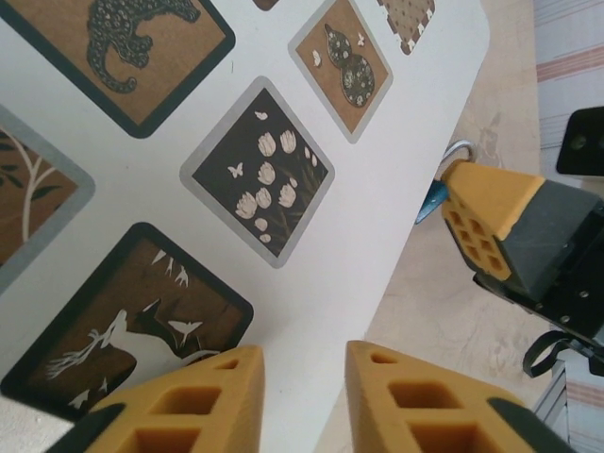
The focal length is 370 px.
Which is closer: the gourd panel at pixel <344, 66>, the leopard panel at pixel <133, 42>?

leopard panel

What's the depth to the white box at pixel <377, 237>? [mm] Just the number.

133

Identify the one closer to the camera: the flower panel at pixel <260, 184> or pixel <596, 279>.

flower panel at pixel <260, 184>

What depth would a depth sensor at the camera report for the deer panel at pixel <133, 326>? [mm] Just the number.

77

